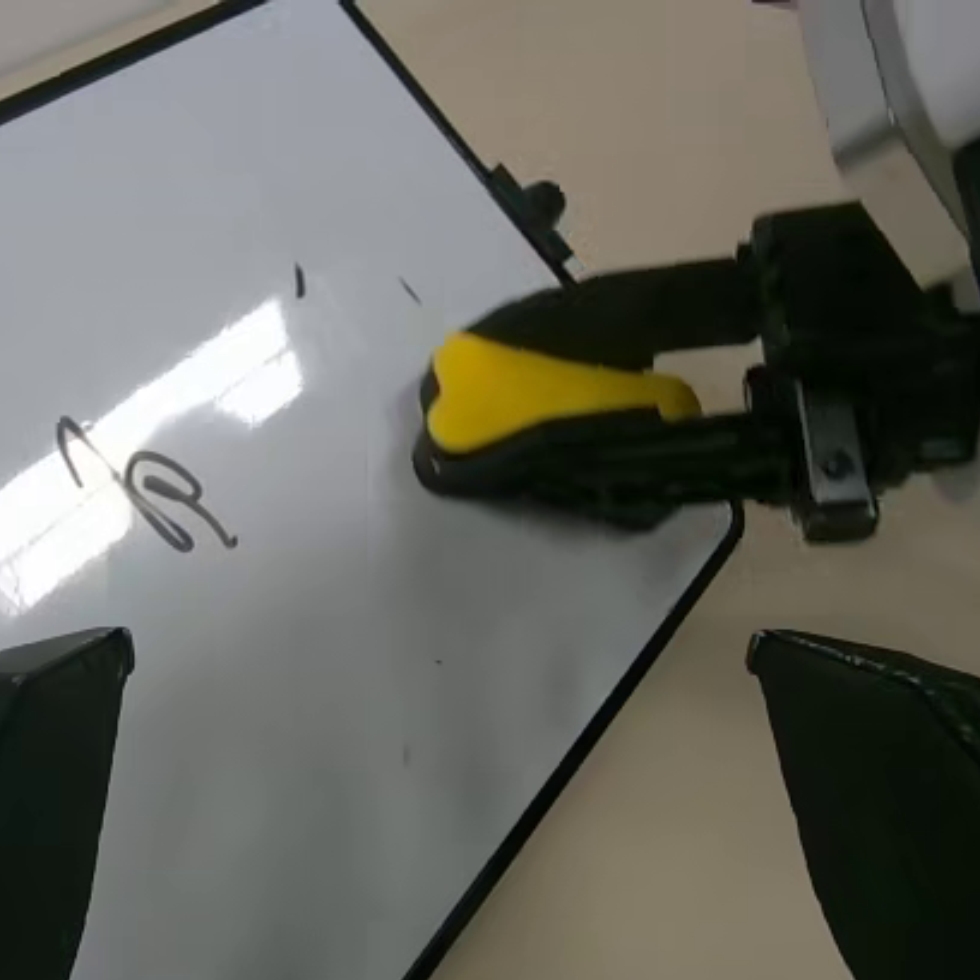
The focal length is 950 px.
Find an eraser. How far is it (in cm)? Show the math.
Position in the image: (548, 397)
Edge pixels: (435, 392), (692, 392)
Size in pixels = 692 - 435 = 257 px
Physical size ≈ 5.9 cm
Depth = focal length * physical size / size in pixels = 950 * 5.9 / 257 = 21.8 cm
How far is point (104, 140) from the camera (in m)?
0.207
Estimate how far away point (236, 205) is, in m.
0.217
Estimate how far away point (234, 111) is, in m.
0.225
